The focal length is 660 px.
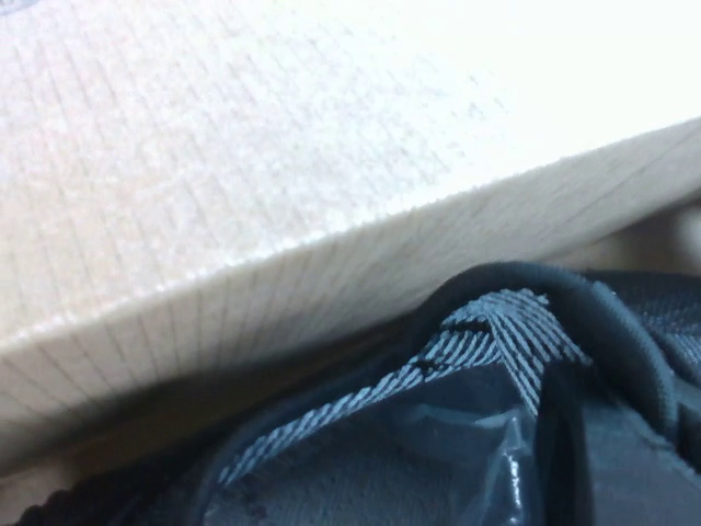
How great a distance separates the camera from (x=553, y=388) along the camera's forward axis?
0.106 meters

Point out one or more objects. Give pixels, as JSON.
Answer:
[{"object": "shoe", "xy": [493, 322]}, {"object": "box wall", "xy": [275, 186]}]

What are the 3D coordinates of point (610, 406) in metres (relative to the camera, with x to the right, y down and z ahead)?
(0.036, 0.018, 0.092)

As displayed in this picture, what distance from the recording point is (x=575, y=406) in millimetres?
93

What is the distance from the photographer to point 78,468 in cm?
18.7

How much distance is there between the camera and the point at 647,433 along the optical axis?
8.5 cm

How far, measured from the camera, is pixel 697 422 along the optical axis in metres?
0.089

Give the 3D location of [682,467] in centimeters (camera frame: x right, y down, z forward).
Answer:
(3.8, 2.1, 7.6)

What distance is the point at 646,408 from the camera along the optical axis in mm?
97

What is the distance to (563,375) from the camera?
10.5 cm

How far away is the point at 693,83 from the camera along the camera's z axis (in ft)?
0.422
